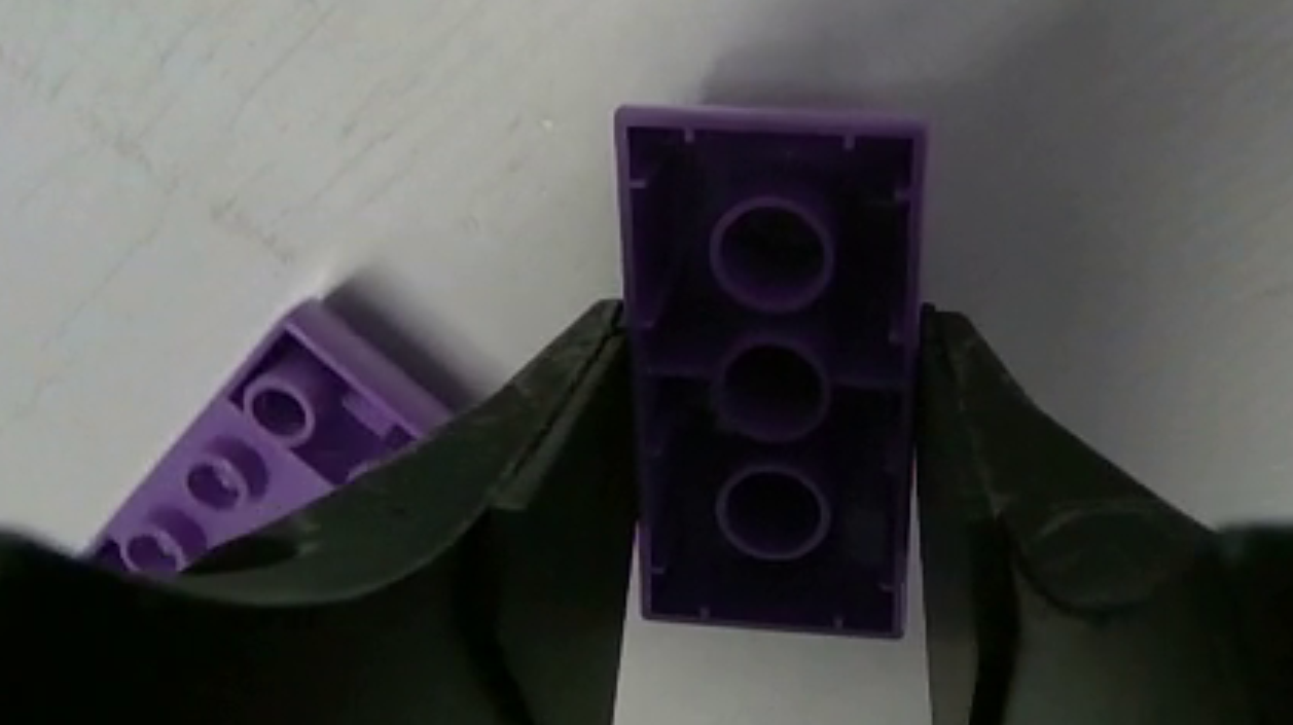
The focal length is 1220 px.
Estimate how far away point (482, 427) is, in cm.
10.2
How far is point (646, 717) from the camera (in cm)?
18.5
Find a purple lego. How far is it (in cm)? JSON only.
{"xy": [769, 220], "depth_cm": 12.8}
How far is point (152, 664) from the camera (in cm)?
4.5
